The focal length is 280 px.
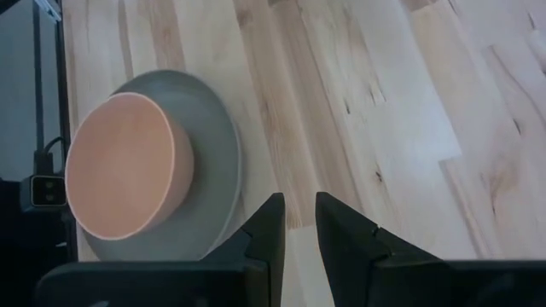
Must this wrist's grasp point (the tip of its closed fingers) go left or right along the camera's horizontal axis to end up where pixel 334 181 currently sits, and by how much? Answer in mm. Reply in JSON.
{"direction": "right", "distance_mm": 51}

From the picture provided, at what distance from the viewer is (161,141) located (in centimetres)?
31.5

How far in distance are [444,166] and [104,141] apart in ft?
1.17

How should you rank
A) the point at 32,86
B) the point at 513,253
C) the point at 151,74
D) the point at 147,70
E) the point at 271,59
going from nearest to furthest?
the point at 513,253
the point at 271,59
the point at 151,74
the point at 147,70
the point at 32,86

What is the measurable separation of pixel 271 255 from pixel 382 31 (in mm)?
289

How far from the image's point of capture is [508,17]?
24.5 cm

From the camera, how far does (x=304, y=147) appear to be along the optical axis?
0.29 metres

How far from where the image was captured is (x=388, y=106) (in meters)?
0.27

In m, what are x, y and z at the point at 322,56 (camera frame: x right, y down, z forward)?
(0.054, -0.108, 0.303)

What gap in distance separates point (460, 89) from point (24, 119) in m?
0.66

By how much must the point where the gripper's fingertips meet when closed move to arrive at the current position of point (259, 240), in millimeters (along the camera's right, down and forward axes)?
(-14, 2, -42)

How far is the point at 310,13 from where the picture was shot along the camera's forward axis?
1.038ft

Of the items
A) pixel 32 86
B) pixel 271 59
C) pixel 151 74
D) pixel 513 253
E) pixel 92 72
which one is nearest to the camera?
pixel 513 253

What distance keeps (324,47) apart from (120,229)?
287 millimetres

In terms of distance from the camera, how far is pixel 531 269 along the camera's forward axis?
0.04 metres

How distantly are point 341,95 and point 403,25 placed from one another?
92 millimetres

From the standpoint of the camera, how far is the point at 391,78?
27.3 centimetres

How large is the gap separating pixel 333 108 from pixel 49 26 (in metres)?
0.55

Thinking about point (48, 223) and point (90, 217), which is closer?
point (90, 217)

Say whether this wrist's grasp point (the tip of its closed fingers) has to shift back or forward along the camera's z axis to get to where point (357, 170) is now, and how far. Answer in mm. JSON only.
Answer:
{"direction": "forward", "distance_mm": 163}

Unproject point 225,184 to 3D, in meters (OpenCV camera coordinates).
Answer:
(-0.054, 0.033, 0.309)

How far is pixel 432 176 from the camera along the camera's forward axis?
248 mm

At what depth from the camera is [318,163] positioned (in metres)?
0.29

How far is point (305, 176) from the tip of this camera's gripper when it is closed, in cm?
18.2

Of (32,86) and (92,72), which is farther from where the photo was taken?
(32,86)

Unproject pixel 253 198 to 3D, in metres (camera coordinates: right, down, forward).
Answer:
(-0.022, 0.048, 0.308)

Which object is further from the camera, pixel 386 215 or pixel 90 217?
pixel 90 217
